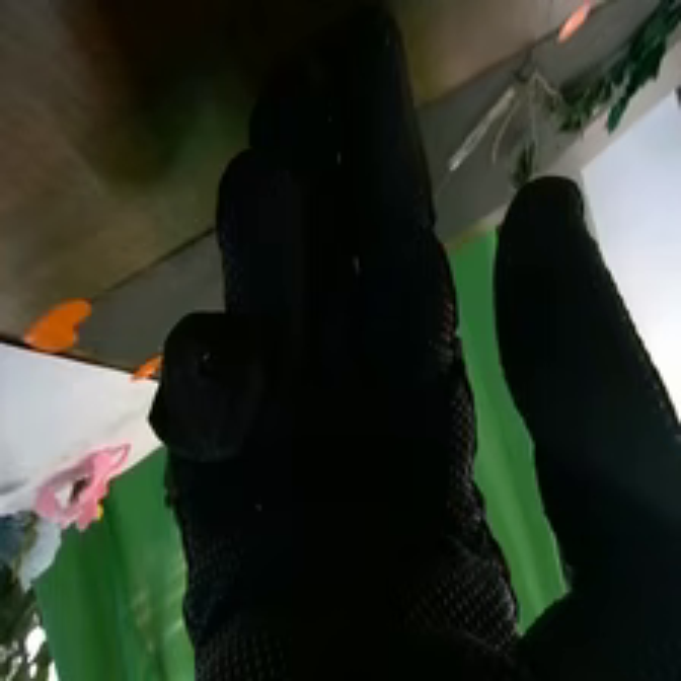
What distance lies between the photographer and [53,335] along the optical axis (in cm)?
12.8

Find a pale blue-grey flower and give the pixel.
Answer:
(38, 551)

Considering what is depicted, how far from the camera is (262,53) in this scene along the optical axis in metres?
0.081

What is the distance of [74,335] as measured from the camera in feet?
0.446

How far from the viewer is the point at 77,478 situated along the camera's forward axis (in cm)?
29.5
